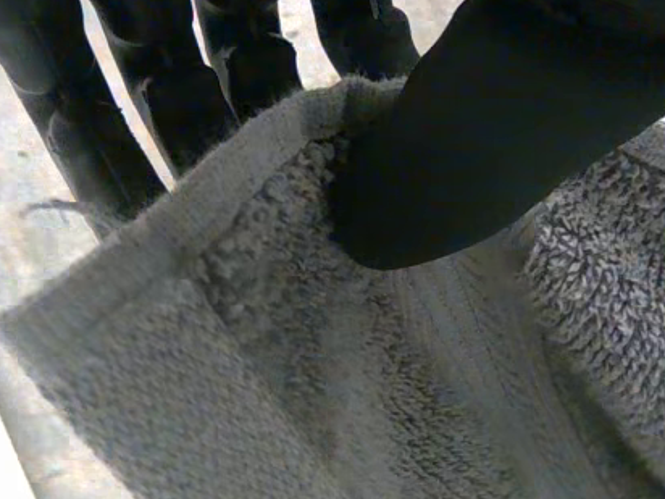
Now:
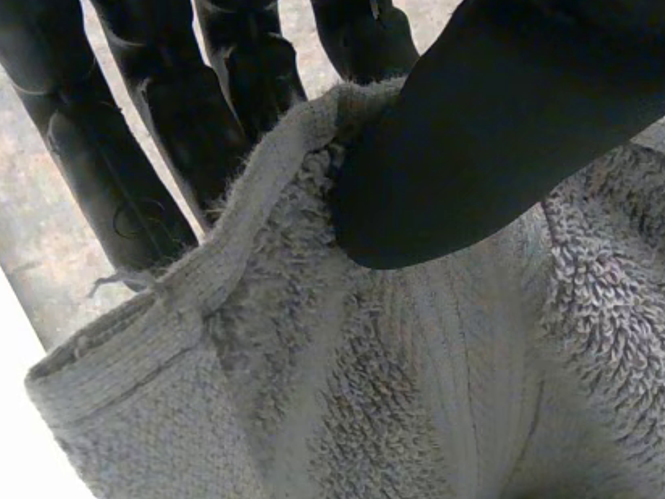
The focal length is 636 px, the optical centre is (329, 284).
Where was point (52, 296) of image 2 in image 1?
out of view
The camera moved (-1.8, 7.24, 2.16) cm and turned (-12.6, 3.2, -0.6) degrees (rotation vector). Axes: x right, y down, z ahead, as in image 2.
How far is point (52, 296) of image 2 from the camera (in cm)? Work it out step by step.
Match in image 1: out of view, so can't triangulate
Depth ≈ 69.1 cm
